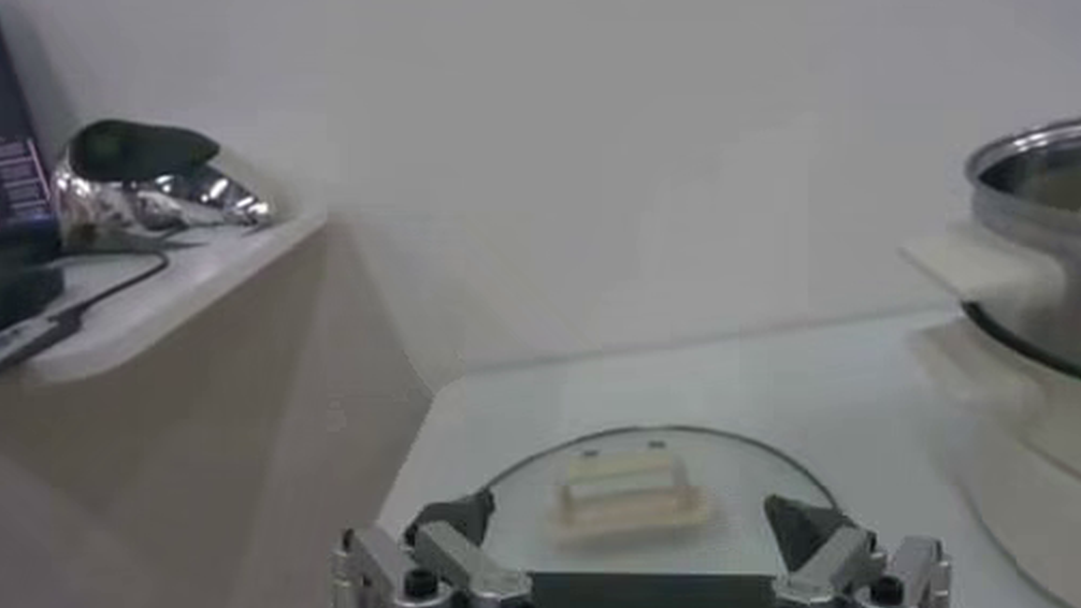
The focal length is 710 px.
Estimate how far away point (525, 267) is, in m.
0.72
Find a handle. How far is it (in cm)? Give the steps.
Location: (978, 265)
Endpoints: (919, 240), (1050, 299)
Apparent size = sqrt((1050 - 919)**2 + (299 - 240)**2) = 144 px
True size ~ 7.2 cm
Distance from the camera = focal length * true size / apparent size = 710 * 7.2 / 144 = 35.5 cm
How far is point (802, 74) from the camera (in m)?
0.64
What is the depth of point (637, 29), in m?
0.63
